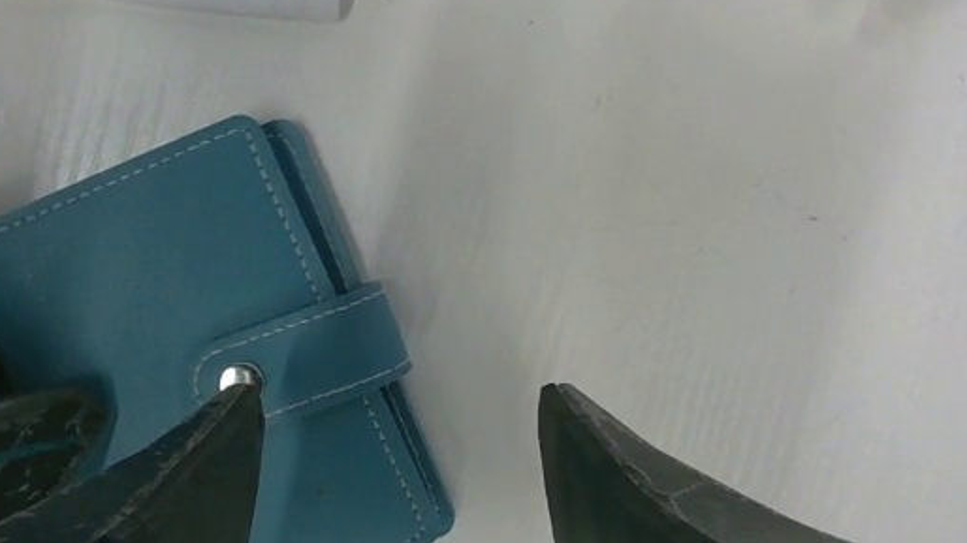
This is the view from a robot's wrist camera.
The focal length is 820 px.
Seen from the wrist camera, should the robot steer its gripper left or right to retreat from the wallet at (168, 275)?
Right.

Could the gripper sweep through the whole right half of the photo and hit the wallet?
No.

